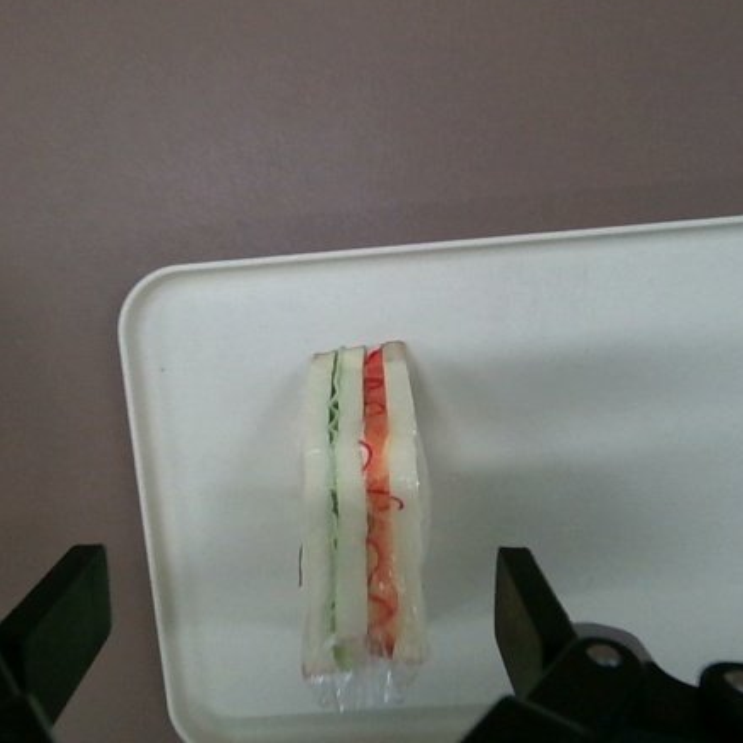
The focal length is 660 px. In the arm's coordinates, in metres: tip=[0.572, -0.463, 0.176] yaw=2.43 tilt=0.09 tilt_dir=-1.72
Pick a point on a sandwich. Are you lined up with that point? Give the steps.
Sandwich: pixel (361, 512)
Spot straight below the gripper: (340, 441)
Offset right in the picture ≈ 0.009 m
Offset up in the picture ≈ -0.024 m
Picture right, in the arm's axes = (cos(yaw), sin(yaw)) = (cos(2.43), sin(2.43)) = (-0.757, 0.653)
Picture up, in the arm's axes = (-sin(yaw), cos(yaw)) = (-0.653, -0.757)
Move = offset right × picture right + offset up × picture up = 0.009 × (-0.757, 0.653) + (-0.024) × (-0.653, -0.757) = (0.009, 0.024) m
Goal = tip + move = (0.572, -0.463) + (0.009, 0.024) = (0.581, -0.439) m
Length of the move = √(0.009² + 0.024²) = 0.026 m
Lined up (within 0.02 m)? 0.026 ≥ 0.02, so no
